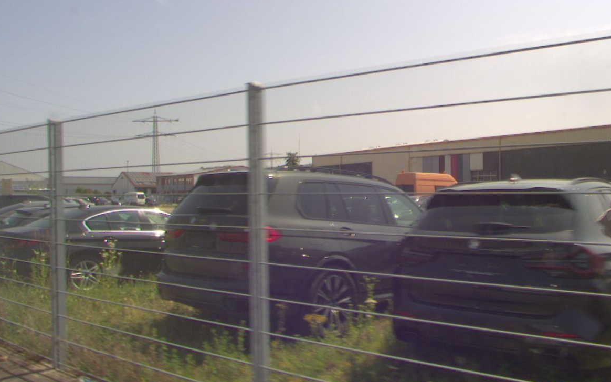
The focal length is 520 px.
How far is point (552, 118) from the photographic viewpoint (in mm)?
2016

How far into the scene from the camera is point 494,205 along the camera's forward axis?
221 centimetres

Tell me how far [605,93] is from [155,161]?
2842 millimetres

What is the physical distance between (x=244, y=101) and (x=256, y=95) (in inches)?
6.3

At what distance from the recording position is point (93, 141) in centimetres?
444

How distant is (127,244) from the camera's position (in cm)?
406

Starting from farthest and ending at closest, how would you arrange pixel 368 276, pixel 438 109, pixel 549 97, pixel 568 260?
pixel 368 276
pixel 568 260
pixel 438 109
pixel 549 97

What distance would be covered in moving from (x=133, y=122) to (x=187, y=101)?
51 cm

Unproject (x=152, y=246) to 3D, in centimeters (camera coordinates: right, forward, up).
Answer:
(-105, 376, -37)

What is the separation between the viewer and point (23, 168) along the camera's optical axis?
5.23 m

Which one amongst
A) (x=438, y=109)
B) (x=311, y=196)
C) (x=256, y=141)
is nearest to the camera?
(x=438, y=109)

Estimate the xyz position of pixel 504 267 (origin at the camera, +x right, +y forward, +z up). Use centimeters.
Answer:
(140, 347, -52)

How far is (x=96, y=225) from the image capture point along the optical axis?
4.34m

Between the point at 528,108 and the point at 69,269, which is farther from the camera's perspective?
the point at 69,269

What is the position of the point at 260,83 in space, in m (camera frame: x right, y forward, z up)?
(-0.26, 3.14, 0.62)

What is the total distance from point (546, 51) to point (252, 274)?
354 centimetres

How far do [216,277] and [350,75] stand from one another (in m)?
3.20

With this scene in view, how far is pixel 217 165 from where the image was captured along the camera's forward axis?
10.6ft

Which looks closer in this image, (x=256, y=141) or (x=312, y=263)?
(x=256, y=141)

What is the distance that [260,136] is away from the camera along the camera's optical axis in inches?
123

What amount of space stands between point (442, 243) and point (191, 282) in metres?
3.53

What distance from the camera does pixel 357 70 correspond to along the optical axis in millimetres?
2606
